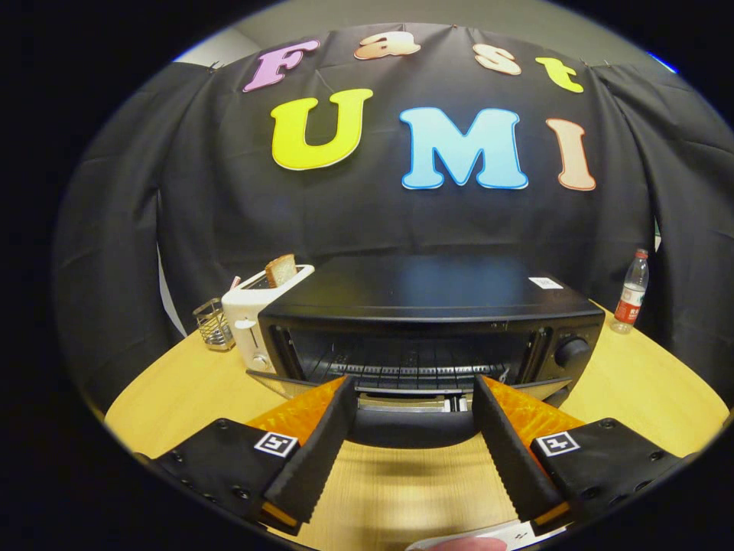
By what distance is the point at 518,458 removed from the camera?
5.1 cm

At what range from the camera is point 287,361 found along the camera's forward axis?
0.241 metres

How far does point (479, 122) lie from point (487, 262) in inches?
22.01

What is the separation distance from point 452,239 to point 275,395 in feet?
1.901

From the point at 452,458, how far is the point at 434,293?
0.212m

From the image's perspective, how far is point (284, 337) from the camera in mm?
231

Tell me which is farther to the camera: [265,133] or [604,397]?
[265,133]

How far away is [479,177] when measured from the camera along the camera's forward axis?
583 mm

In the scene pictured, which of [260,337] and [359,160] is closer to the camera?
[260,337]

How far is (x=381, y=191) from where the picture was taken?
2.098 feet

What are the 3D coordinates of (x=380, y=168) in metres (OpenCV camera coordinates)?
(0.023, -0.332, 0.626)

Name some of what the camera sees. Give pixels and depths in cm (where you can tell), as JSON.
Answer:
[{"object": "wire rack", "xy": [413, 360]}, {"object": "white toaster", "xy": [254, 317]}, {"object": "small wire holder", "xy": [213, 324]}, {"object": "black toaster oven", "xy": [428, 307], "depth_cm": 20.2}, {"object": "door handle", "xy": [414, 428]}, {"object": "round wooden table", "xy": [176, 389]}]

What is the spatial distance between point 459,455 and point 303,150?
837mm

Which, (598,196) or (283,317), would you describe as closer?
(283,317)

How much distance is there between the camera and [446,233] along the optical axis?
636 mm

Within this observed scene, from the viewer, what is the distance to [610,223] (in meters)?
0.507

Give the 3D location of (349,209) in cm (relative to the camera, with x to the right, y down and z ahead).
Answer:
(-5.2, -20.5, 66.2)

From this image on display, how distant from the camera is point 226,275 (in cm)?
75.9
